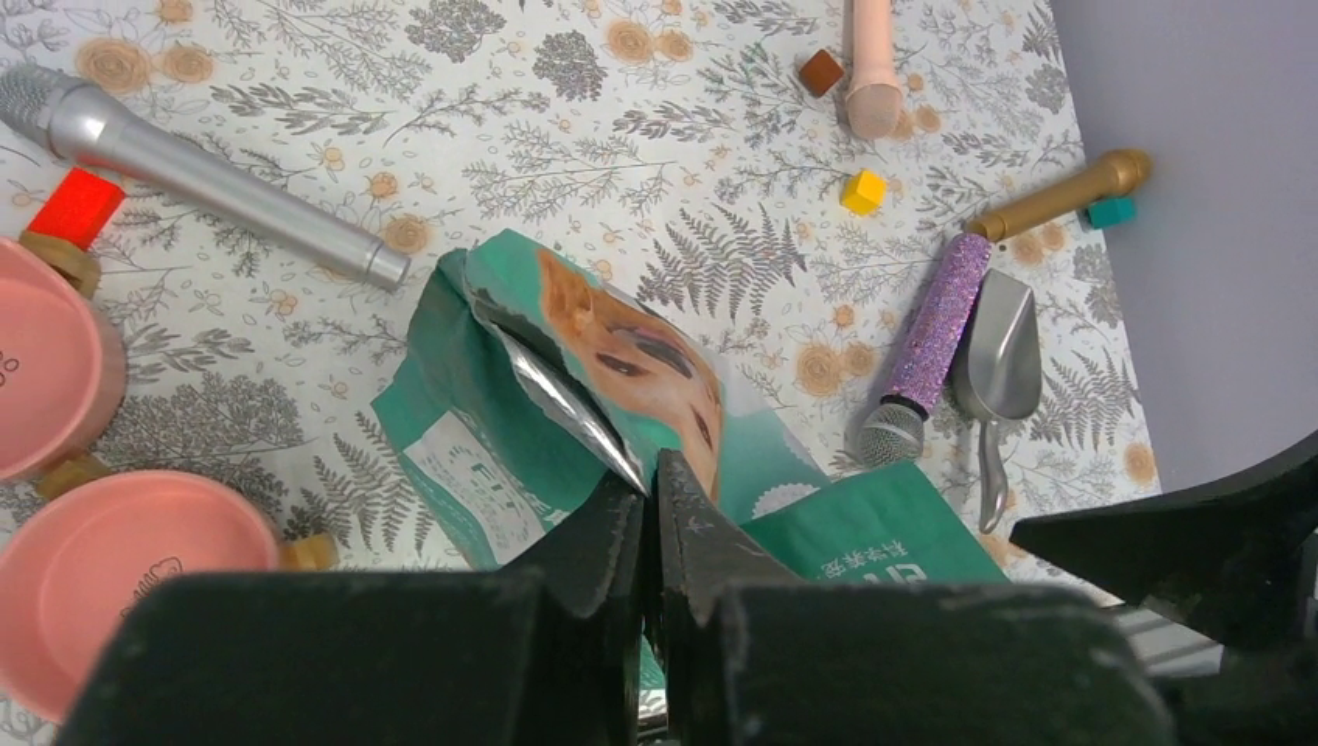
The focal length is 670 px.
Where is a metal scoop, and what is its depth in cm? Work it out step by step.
Position in the image: (995, 366)
Opposite edges: (996, 271), (996, 526)
Span in pixels = 526 - 271 = 255 px
Real span ≈ 22.7 cm
Distance from the camera = focal length * real span / span in pixels = 670 * 22.7 / 255 = 59.6 cm
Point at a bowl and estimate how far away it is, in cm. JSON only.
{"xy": [143, 527], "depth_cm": 36.5}
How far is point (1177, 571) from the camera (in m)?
0.248
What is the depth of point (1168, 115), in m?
0.665
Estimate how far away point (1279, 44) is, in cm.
58.0
